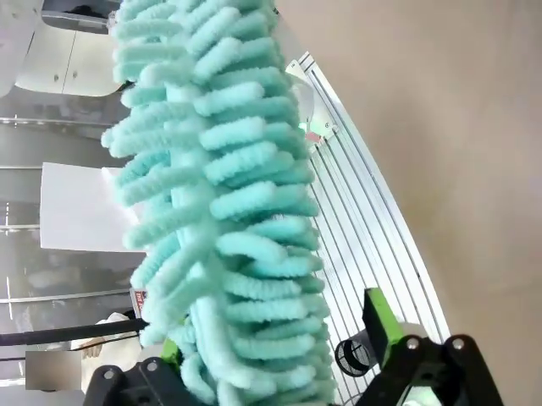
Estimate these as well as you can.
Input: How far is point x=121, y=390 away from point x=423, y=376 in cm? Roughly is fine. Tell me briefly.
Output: Approximately 10 cm.
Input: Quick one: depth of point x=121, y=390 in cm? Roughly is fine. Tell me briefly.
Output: Point x=121, y=390 sits about 8 cm away.
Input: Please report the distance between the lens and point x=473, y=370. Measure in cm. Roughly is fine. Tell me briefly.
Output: Around 7 cm.
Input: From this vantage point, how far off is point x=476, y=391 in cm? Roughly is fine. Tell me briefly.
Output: 6 cm, roughly.
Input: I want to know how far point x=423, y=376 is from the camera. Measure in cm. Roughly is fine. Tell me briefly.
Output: Depth: 8 cm.
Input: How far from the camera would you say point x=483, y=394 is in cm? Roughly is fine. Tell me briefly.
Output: About 6 cm from the camera.
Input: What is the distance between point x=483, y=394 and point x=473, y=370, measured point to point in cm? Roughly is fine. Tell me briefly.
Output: Looks like 1 cm.
